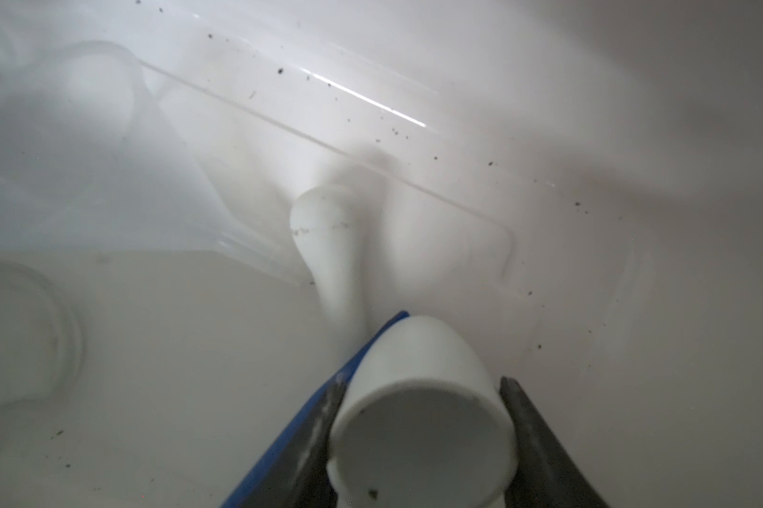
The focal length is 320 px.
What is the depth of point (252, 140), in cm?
11.6
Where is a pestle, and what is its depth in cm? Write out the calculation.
Position in the image: (327, 245)
Opposite edges: (316, 187), (353, 350)
Size in pixels = sqrt((353 - 316)**2 + (350 - 187)**2) = 167 px
Physical size ~ 6.1 cm
Distance from the camera = focal length * physical size / size in pixels = 320 * 6.1 / 167 = 11.7 cm
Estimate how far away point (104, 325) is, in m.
0.12
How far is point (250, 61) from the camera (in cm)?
11.4
